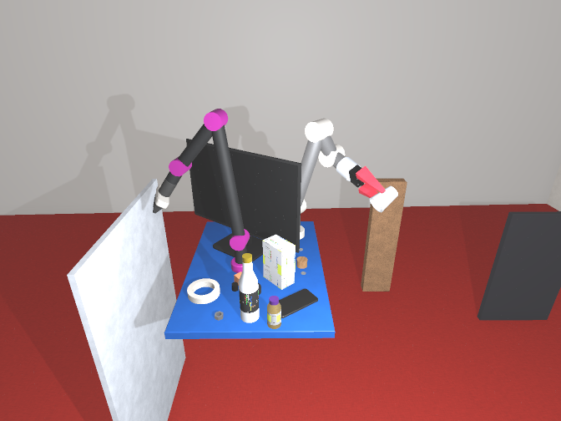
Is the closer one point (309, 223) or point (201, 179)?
point (201, 179)

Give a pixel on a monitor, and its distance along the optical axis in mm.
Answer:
(257, 196), 1377 mm

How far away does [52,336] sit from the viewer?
2321 millimetres

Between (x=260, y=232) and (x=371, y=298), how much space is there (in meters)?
1.54

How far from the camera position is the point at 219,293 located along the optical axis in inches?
49.21

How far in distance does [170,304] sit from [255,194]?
0.88 m

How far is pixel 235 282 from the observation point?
4.192 feet

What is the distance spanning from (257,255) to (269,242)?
0.727 ft

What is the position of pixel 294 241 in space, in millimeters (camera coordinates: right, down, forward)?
(52, 118, 1348)

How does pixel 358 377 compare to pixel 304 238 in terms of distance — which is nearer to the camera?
pixel 304 238

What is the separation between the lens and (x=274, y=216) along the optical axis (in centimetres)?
136.3

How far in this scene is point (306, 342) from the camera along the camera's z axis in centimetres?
227.3

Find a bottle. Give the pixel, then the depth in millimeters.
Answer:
(248, 291), 1077 millimeters

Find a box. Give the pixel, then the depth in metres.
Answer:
(279, 261), 1.238 metres

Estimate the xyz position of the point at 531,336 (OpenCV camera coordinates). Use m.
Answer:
(1.622, 0.813, 2.315)

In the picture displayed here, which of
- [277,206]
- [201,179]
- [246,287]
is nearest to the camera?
[246,287]

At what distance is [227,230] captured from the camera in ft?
5.51

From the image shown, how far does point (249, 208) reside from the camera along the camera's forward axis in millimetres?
1428

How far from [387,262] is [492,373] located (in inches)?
35.40

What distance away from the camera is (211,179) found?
1499 mm
